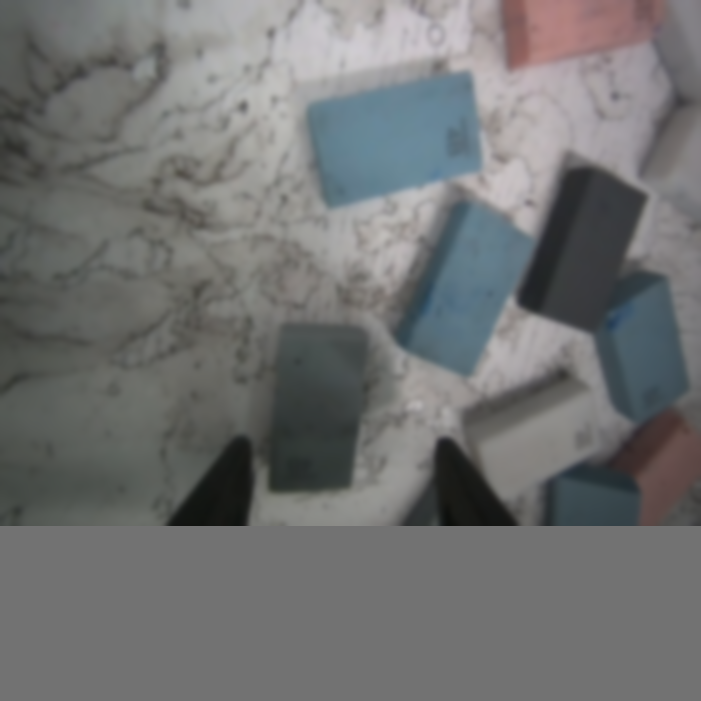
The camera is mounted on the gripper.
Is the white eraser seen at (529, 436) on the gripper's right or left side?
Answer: Right
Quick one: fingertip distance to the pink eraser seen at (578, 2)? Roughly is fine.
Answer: About 129 mm
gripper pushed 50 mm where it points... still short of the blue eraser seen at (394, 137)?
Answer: No
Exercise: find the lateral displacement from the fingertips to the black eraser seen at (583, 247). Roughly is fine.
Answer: 72 mm right
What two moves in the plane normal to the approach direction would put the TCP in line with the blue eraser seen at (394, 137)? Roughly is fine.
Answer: 14 mm right, then 73 mm up
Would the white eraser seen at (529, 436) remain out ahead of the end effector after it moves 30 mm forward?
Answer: No
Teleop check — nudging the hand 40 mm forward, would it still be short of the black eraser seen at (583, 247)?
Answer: No
